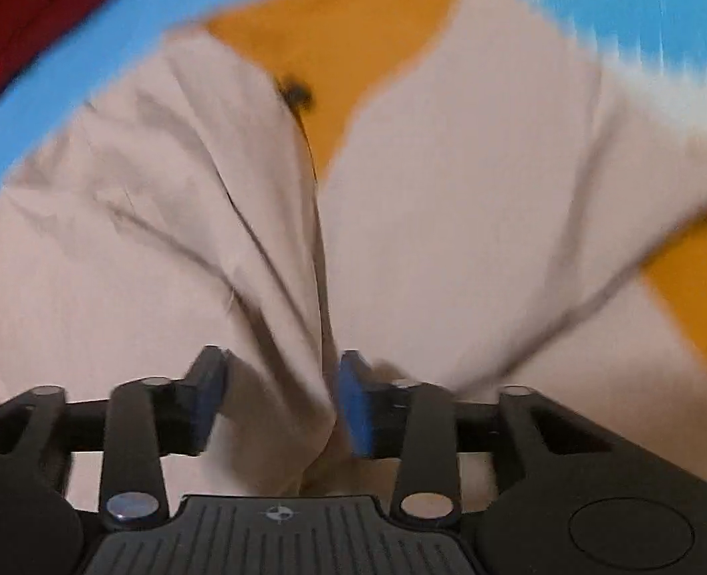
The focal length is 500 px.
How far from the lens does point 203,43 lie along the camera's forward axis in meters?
0.275

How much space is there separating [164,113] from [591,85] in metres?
0.228

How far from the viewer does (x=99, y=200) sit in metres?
0.246

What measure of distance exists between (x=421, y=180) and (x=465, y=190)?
0.067ft

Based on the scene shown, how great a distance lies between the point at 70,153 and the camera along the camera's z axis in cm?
27.8

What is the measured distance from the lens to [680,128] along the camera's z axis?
0.642ft

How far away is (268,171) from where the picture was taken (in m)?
0.223

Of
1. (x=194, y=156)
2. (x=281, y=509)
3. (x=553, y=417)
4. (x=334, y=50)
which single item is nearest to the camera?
(x=281, y=509)

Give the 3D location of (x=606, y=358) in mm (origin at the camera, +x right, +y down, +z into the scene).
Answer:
(98, 29, 174)

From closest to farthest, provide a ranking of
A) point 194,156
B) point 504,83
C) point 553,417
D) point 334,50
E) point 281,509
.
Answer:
point 281,509 → point 553,417 → point 504,83 → point 194,156 → point 334,50

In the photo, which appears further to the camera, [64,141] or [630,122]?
[64,141]

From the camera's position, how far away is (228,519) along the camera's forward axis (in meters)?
0.056

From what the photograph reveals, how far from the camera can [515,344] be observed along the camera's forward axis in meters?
0.179

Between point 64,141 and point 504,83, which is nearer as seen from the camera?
point 504,83

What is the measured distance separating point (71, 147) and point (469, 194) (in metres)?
0.253

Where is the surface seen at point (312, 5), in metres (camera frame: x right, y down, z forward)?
(-0.024, -0.199, 0.313)

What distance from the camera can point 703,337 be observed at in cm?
15.9

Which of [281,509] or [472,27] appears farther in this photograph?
[472,27]

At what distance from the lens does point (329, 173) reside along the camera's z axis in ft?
0.757

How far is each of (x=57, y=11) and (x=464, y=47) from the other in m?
0.542

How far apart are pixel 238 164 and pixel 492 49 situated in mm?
135

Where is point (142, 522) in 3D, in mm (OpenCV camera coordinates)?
(-25, 30, 53)

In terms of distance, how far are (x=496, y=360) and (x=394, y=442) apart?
3.77 inches
